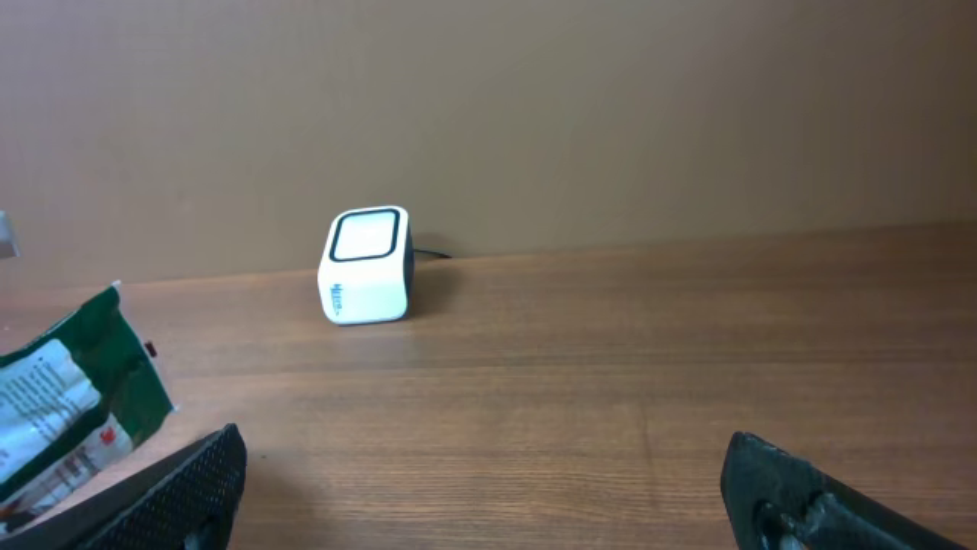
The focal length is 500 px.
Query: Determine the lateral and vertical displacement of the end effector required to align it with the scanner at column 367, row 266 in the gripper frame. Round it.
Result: 12 centimeters left and 13 centimeters down
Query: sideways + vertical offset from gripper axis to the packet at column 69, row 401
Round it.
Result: 17 centimeters left and 6 centimeters down
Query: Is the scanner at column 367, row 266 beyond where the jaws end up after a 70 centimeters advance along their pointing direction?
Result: no
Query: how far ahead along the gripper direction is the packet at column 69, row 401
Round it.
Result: ~9 centimeters
